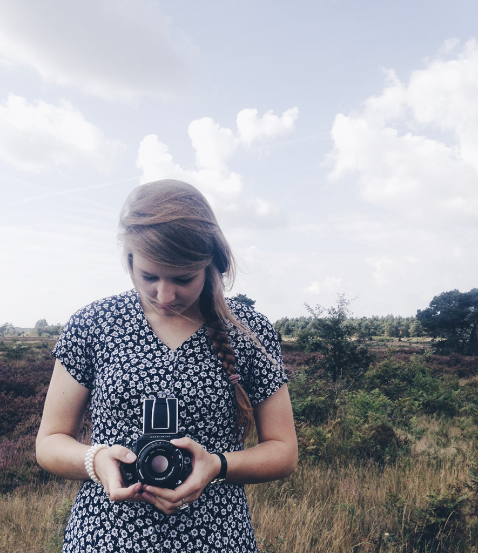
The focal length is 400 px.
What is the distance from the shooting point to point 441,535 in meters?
3.61

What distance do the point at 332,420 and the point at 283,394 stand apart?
708cm

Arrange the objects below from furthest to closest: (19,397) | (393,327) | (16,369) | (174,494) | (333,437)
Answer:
(393,327) → (16,369) → (19,397) → (333,437) → (174,494)

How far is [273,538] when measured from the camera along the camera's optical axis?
12.0ft

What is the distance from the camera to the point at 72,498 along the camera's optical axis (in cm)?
471

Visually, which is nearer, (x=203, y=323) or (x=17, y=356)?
(x=203, y=323)

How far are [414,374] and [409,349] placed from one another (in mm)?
11942

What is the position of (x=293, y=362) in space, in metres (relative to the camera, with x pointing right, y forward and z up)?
(2.31, 17.02, -3.66)

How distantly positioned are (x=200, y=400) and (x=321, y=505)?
368 cm

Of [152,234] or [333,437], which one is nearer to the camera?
[152,234]

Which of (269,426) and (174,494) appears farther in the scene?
(269,426)

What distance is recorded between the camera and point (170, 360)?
155 centimetres

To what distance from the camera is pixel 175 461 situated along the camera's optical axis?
50.4 inches

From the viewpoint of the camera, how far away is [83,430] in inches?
287

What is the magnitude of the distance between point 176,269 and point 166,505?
2.69ft

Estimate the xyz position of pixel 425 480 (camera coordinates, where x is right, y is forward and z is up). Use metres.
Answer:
(2.38, 5.06, -2.60)

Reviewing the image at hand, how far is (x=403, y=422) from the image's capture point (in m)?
7.61

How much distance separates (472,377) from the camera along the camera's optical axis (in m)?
15.8

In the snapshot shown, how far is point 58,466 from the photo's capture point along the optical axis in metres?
1.47

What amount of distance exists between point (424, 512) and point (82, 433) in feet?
18.3

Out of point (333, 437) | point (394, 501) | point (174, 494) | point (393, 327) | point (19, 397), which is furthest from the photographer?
point (393, 327)

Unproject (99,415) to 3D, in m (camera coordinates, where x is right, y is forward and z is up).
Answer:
(-0.52, 1.49, -0.52)

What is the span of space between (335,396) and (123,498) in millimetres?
9868
